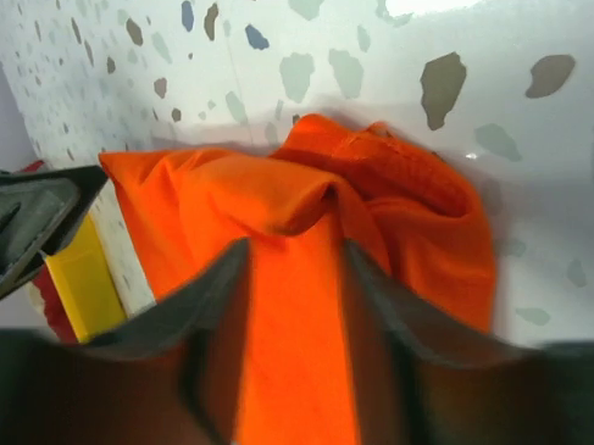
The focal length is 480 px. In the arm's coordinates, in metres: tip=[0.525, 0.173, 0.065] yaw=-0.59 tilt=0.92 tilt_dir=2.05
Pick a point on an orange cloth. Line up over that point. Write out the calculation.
Orange cloth: at (337, 182)
Going straight down, the gripper lands at: (340, 225)
Offset right in the image ≈ -0.003 m
Offset up in the image ≈ 0.015 m
Image right, in the arm's axes = (cos(yaw), sin(yaw)) = (cos(-0.59), sin(-0.59)) = (0.831, -0.556)
Image up, in the arm's axes = (-sin(yaw), cos(yaw)) = (0.556, 0.831)
Move = offset right × image right + offset up × image up = -0.003 × (0.831, -0.556) + 0.015 × (0.556, 0.831) = (0.006, 0.014) m
New position = tip + move = (0.525, 0.173) + (0.006, 0.014) = (0.531, 0.187) m
Length of the move = √(0.006² + 0.014²) = 0.015 m
Lined up already (within 0.02 m)? 0.015 < 0.02, so yes
